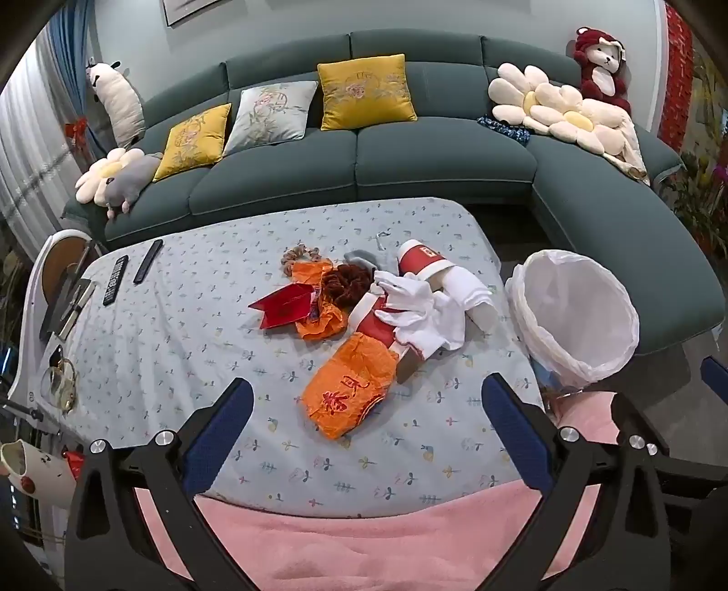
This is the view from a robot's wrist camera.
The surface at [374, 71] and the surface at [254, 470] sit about 1445 millimetres from each other.
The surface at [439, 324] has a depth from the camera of 372 millimetres.
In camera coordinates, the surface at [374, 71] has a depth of 986 millimetres.
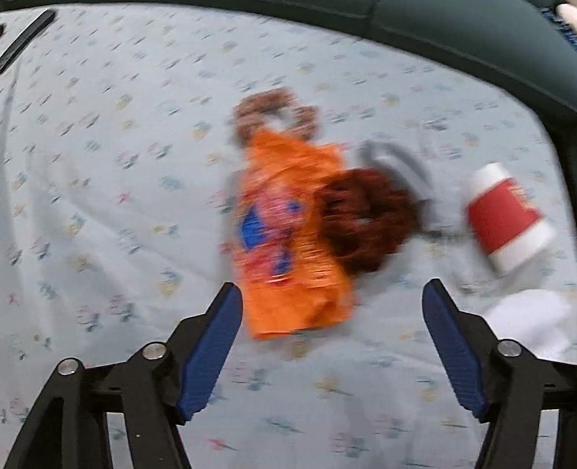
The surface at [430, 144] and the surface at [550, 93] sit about 675 millimetres from each other.
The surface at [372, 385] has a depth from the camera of 198 millimetres.
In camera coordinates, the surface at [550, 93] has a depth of 588 millimetres.
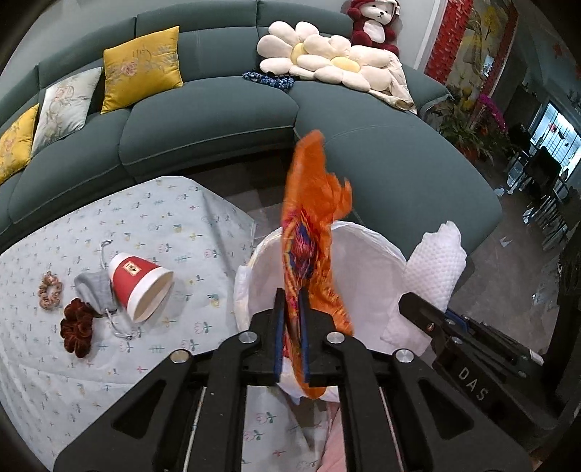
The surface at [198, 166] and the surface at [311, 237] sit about 1089 millimetres from each other.
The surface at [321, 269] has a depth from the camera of 128 millimetres.
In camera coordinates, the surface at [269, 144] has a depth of 863 millimetres.
